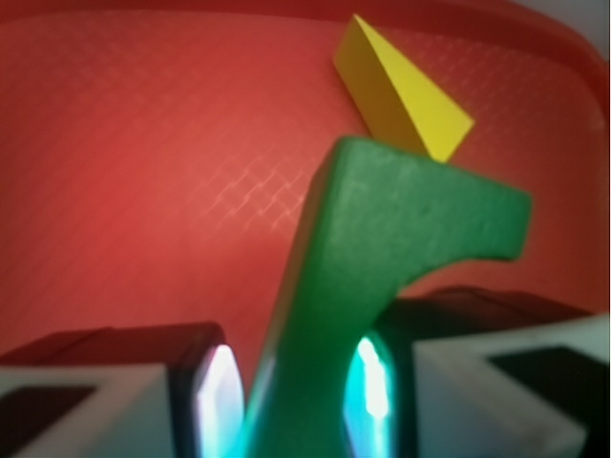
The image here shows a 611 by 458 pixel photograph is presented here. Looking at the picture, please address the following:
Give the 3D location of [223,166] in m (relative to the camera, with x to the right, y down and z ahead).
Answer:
(-0.029, -0.029, 0.137)

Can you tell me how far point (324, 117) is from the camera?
0.14m

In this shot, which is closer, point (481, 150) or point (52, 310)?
point (52, 310)

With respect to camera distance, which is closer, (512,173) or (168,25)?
(168,25)

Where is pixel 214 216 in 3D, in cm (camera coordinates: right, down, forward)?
(-3.3, -0.8, 13.7)

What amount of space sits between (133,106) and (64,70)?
0.115 ft

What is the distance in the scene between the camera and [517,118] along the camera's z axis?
6.31 inches

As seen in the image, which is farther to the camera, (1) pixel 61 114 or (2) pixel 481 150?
(2) pixel 481 150

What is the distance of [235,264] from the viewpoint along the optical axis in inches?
5.43

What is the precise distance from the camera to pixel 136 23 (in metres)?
0.13

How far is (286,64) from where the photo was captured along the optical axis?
14.2 centimetres

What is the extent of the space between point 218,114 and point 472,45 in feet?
0.45

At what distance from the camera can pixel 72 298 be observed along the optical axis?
0.419ft

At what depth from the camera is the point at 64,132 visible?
127 millimetres

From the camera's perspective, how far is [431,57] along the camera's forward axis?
15.2cm

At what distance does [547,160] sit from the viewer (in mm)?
163

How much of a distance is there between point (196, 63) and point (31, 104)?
7.3 cm

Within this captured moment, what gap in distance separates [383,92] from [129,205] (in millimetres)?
113

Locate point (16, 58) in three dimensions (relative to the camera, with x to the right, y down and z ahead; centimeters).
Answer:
(-12.1, -7.8, 12.3)

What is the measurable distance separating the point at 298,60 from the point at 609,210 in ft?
0.67

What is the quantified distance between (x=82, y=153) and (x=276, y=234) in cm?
9.0
